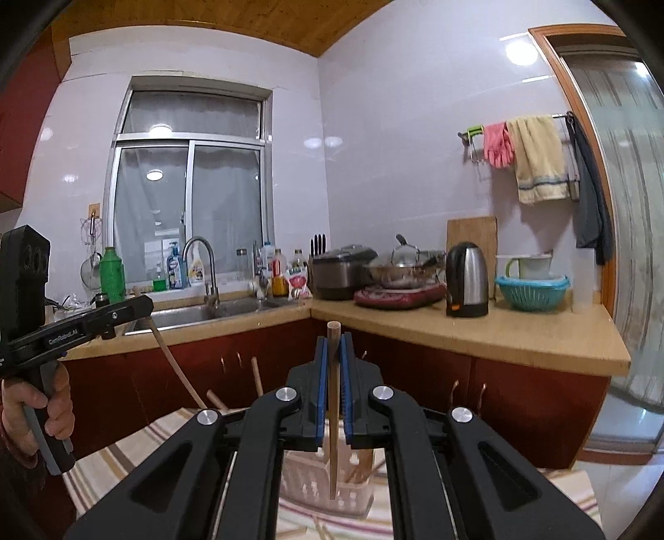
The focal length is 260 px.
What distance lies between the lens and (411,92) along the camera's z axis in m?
1.118

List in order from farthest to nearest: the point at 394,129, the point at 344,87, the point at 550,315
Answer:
the point at 344,87 > the point at 394,129 > the point at 550,315

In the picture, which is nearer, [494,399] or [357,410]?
[357,410]

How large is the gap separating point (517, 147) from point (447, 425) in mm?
1090

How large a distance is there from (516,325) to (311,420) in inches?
28.45

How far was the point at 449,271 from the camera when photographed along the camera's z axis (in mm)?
709

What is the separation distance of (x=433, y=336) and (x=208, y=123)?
194.1 centimetres

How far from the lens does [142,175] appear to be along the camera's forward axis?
1208mm

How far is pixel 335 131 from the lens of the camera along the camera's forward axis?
5.531ft

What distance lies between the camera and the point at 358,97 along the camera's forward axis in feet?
4.760

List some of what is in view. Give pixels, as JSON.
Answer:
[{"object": "striped cloth", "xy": [125, 452]}]

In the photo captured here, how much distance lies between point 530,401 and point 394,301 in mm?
576

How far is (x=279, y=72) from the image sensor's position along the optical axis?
1528 mm

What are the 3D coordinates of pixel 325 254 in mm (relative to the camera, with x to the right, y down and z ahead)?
(-33, -121, 1211)

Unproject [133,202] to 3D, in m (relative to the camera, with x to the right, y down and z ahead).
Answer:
(-1.272, -0.493, 1.201)

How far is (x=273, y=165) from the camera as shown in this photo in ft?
5.165

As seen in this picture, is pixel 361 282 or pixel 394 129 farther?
pixel 394 129

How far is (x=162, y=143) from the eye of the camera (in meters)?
1.200
